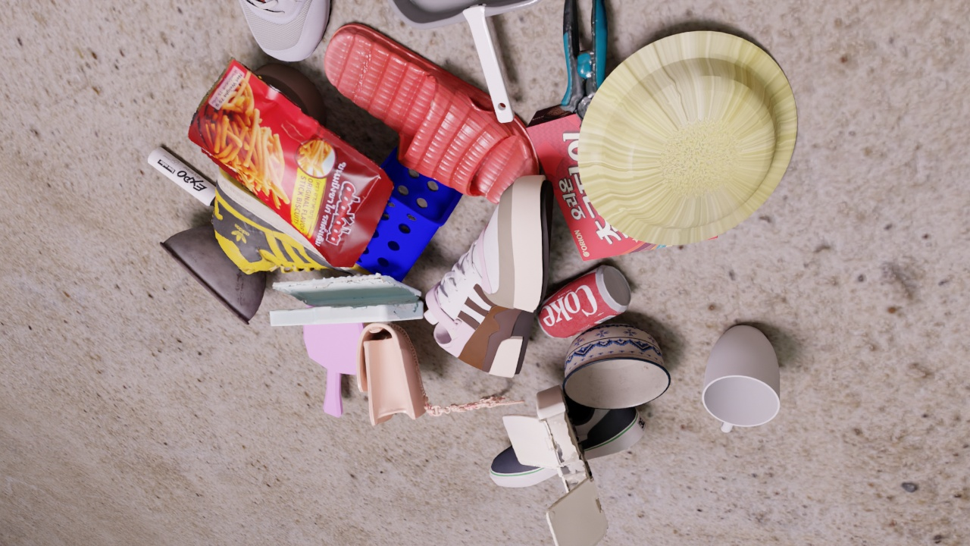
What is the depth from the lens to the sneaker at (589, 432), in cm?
88.5
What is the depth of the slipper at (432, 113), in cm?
67.0
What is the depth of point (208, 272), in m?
0.841
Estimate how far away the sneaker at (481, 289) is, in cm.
71.1
